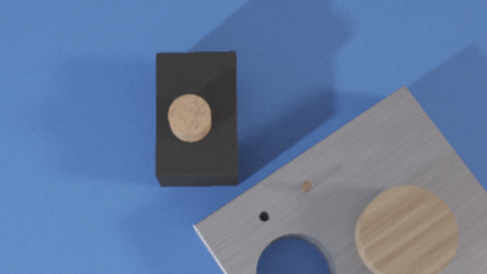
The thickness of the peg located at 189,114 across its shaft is 2.0 centimeters.
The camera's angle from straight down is 16 deg.
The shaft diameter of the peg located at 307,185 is 0.4 centimeters.
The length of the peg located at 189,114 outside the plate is 1.1 centimeters.
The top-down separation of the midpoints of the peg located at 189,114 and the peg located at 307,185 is 6.3 centimeters.
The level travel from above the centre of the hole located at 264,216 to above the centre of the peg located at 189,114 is 5.7 centimeters.
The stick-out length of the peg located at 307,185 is 0.8 centimeters.
